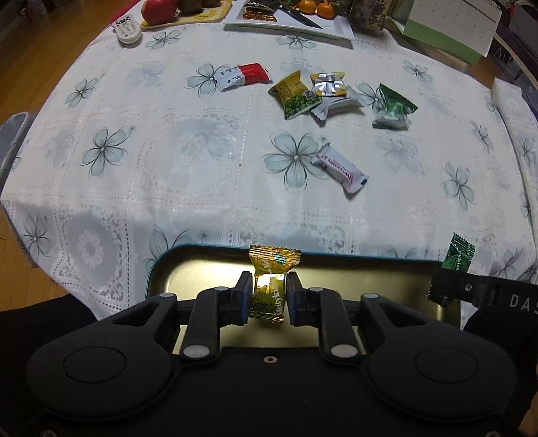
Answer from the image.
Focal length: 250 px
Hey, could you tell me where the white wrapper sits relative to the gripper camera? Give me x, y, z in centimetres, with the axes defined as x forward, y right, z down. [29.6, 8.4, -14.7]
With the camera at the origin and axes x forward, y right, z down, what are the coordinates of the white bar in centimetres? [26.7, 7.6, -5.7]
